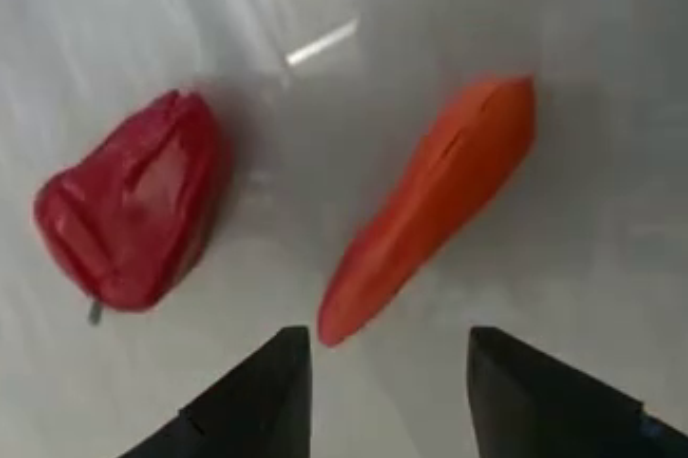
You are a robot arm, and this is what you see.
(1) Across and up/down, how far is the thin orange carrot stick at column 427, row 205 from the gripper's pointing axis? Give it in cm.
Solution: right: 0.6; up: 2.3
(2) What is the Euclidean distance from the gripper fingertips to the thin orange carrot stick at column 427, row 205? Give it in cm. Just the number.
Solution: 2.8
